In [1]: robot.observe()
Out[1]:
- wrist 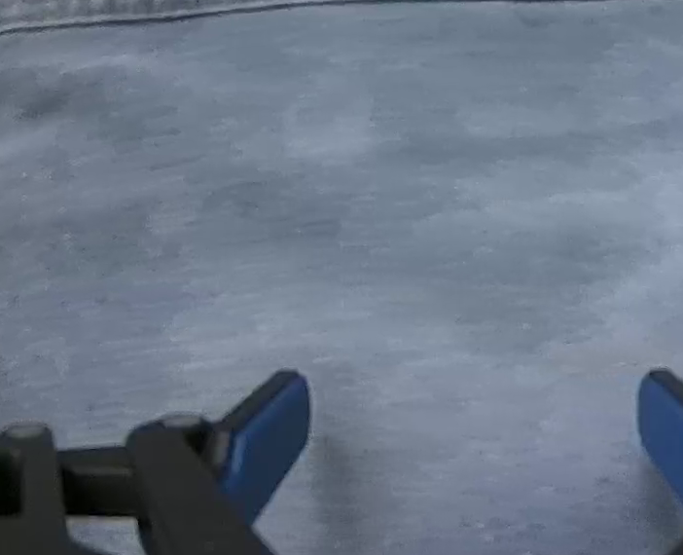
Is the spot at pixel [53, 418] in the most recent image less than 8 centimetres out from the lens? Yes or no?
no
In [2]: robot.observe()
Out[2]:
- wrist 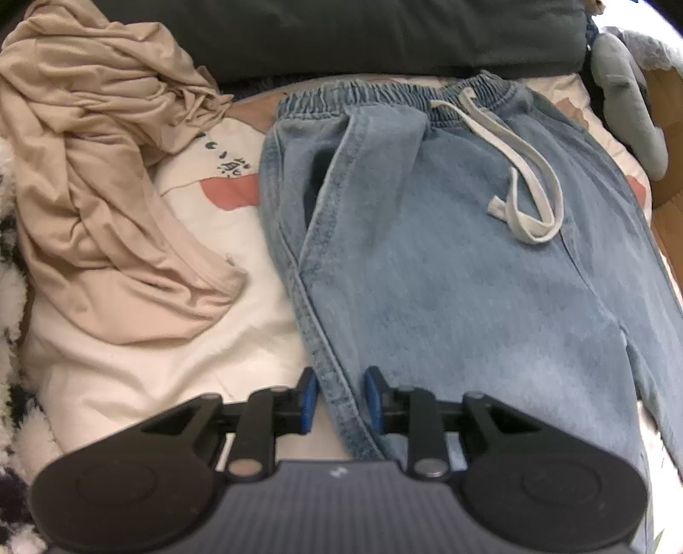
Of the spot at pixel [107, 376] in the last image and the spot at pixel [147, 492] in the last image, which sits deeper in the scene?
the spot at pixel [107, 376] in the last image
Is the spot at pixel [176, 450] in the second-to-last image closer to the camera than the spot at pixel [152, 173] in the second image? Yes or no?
yes
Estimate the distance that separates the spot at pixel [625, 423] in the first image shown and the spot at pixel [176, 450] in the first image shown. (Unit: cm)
~12.4 centimetres
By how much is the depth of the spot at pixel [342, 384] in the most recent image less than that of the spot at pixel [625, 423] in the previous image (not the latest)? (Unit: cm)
5.1 centimetres
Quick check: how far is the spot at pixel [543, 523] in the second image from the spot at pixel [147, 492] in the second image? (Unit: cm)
~7.1 centimetres
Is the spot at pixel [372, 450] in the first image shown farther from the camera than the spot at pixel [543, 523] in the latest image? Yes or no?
yes
